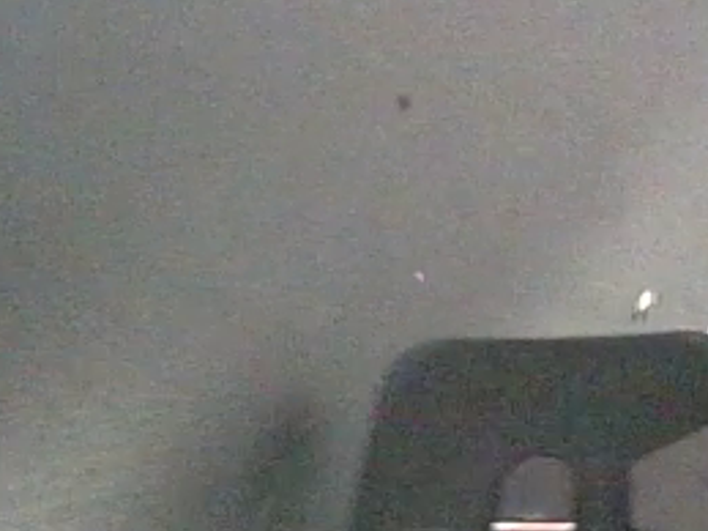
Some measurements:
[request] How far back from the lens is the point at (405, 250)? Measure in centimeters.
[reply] 26.8 centimeters
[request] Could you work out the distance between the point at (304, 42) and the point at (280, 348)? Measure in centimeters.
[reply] 7.9 centimeters
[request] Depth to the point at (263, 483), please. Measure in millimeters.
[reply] 222 millimeters
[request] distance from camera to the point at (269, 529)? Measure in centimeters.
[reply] 21.9 centimeters
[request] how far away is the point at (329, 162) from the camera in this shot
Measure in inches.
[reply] 10.2 inches
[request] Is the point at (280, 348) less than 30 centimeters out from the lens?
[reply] yes
